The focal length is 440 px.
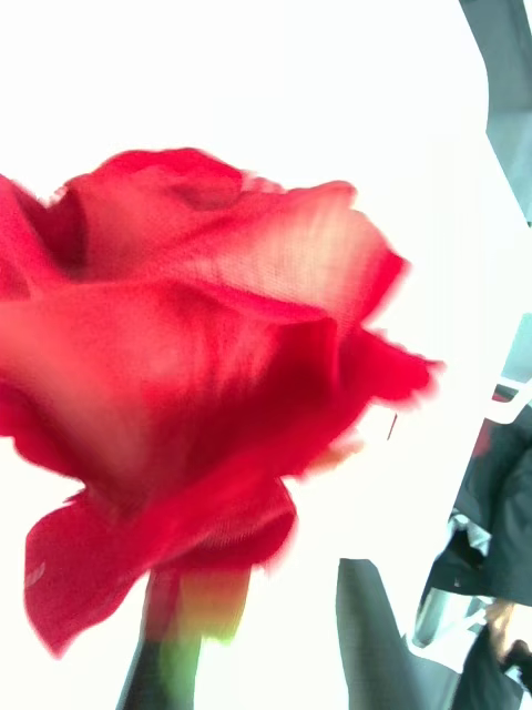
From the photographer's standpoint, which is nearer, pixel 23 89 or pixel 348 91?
pixel 23 89

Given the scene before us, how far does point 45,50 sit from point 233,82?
0.08 m

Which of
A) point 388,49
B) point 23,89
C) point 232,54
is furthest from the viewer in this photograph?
point 388,49

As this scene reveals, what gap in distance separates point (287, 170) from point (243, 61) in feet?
0.17

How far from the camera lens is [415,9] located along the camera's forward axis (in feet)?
0.84

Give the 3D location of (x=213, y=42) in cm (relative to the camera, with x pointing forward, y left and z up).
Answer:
(17.3, 1.9, 12.6)

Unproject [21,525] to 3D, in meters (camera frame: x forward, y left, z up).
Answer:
(0.164, 0.091, -0.064)

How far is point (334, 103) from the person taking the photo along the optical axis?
22.9 cm

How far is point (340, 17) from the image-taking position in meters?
0.22

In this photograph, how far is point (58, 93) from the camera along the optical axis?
14.0 centimetres

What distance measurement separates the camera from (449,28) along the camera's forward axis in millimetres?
286

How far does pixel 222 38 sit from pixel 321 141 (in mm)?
74

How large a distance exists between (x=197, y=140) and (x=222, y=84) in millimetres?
27

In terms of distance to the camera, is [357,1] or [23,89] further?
[357,1]

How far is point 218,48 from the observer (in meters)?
0.17

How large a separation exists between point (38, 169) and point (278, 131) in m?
0.12

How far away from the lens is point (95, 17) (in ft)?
0.47

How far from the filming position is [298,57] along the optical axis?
20.5 centimetres

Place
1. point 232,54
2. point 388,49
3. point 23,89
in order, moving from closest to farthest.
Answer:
1. point 23,89
2. point 232,54
3. point 388,49

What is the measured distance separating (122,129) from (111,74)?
17mm

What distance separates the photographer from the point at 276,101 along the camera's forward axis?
202 millimetres

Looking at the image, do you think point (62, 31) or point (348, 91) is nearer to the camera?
point (62, 31)

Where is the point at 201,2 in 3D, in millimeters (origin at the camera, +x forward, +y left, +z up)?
(166, 23, 136)
